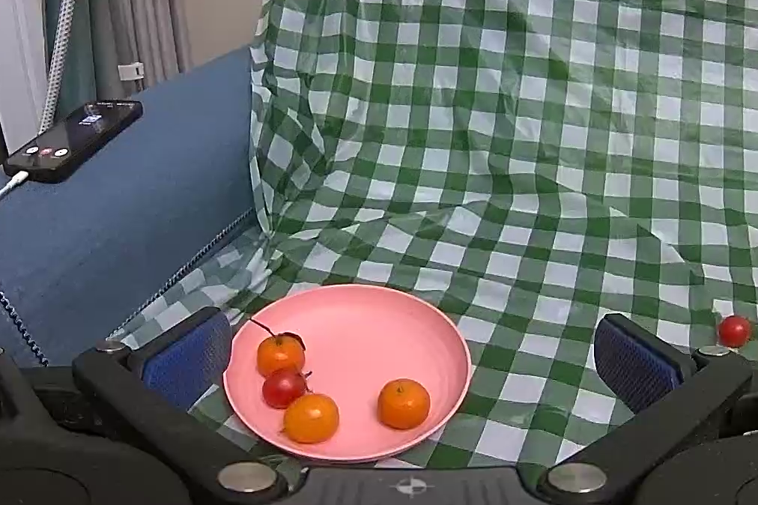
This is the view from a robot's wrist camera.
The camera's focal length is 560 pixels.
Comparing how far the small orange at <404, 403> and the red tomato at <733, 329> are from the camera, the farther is the red tomato.
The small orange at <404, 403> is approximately 4 cm in width.
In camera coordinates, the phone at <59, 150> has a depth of 43 cm.
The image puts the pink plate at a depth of 48 cm.
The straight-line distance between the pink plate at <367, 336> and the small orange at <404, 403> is 10 cm.
